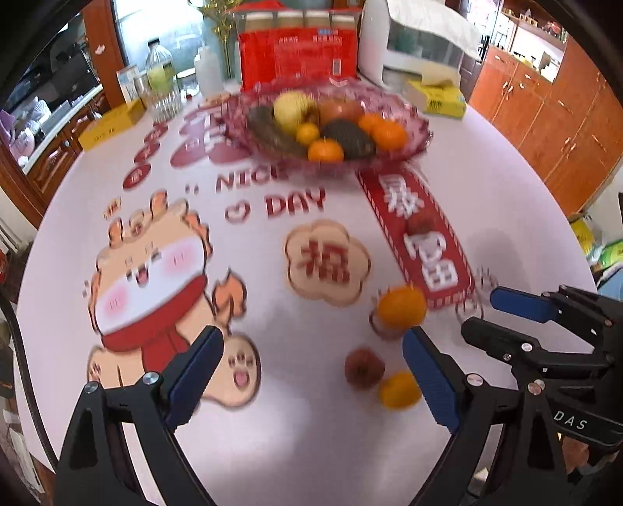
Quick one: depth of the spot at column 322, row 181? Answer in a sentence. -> The spot at column 322, row 181 sits 279 mm from the camera.
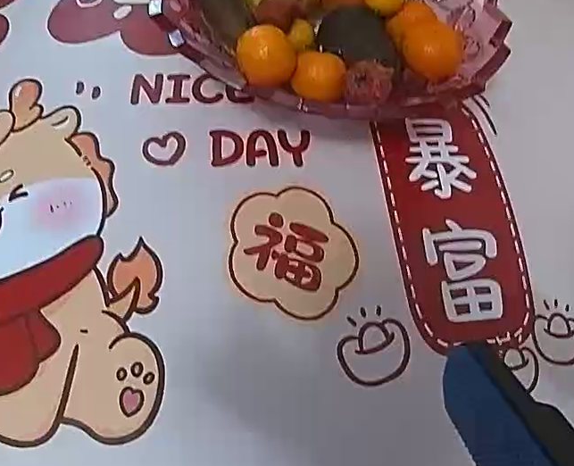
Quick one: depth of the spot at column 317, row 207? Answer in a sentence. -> The spot at column 317, row 207 sits 356 mm from the camera.
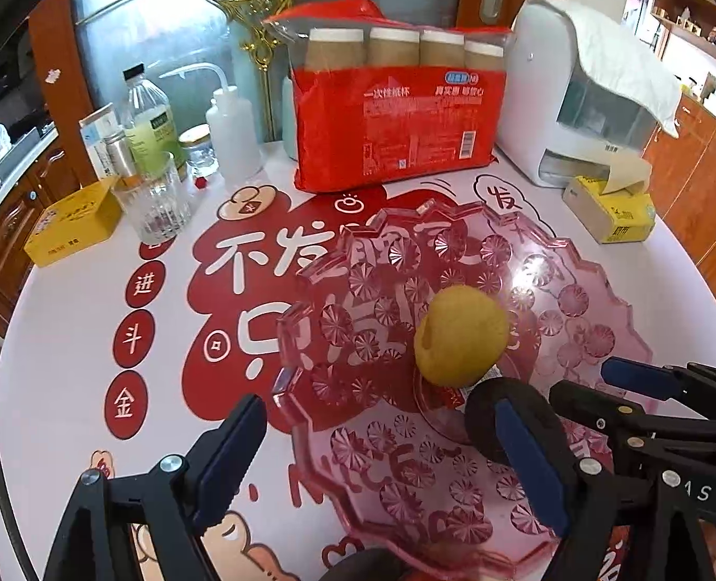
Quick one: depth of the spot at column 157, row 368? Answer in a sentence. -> The spot at column 157, row 368 sits 237 mm from the camera.
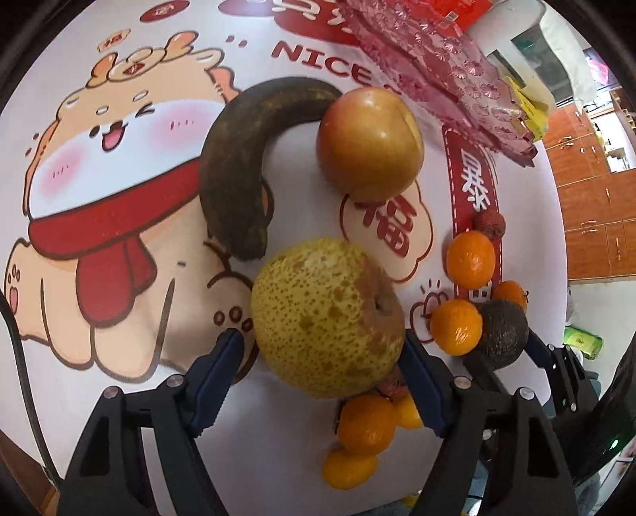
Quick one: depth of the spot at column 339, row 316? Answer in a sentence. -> The spot at column 339, row 316 sits 79 mm from the camera.
